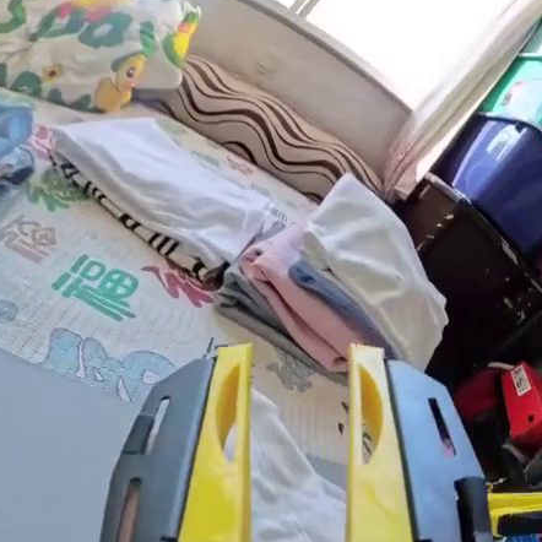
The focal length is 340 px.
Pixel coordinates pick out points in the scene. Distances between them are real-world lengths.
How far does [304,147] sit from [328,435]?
113.1 centimetres

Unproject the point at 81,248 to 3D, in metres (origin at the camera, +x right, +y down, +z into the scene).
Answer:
(-0.276, -0.042, 0.469)

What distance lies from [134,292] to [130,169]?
24.3 cm

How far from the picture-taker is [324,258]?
0.517 m

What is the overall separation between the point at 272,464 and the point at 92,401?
199 millimetres

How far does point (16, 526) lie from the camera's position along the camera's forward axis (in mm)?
175

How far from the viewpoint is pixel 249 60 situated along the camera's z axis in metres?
1.475

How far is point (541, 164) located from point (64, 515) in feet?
4.621

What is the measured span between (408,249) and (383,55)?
4.557ft

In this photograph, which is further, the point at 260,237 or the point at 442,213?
the point at 442,213

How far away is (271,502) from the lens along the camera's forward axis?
289 millimetres

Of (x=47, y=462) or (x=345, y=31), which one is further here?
(x=345, y=31)

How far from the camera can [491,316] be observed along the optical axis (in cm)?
114.4

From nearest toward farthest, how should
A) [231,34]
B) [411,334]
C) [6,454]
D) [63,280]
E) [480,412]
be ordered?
[6,454] < [63,280] < [411,334] < [480,412] < [231,34]

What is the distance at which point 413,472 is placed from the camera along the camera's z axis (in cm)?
6.5

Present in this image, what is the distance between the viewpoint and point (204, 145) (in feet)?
3.861

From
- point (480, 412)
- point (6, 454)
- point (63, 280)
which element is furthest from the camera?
point (480, 412)

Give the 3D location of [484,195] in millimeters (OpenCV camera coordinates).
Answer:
(716, -286, 1033)

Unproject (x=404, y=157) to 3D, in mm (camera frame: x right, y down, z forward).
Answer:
(563, -511, 1410)

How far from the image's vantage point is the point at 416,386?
91 millimetres

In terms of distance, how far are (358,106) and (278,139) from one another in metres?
0.497

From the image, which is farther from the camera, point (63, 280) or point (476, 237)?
point (476, 237)

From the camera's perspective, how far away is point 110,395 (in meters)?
0.320
